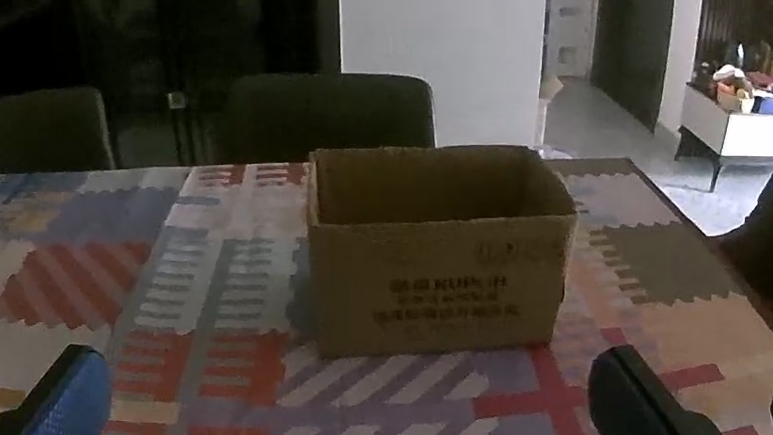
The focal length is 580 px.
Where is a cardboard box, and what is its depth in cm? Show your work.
Position in the image: (432, 249)
Endpoints: (310, 254), (570, 245)
Size in the image = sqrt((570 - 310)**2 + (254 - 245)**2) = 260 px
Actual size ~ 22.6 cm
Depth = focal length * actual size / size in the image = 580 * 22.6 / 260 = 50.4 cm
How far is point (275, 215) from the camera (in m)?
0.788
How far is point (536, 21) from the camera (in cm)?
159.9
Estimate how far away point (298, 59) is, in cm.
171.7
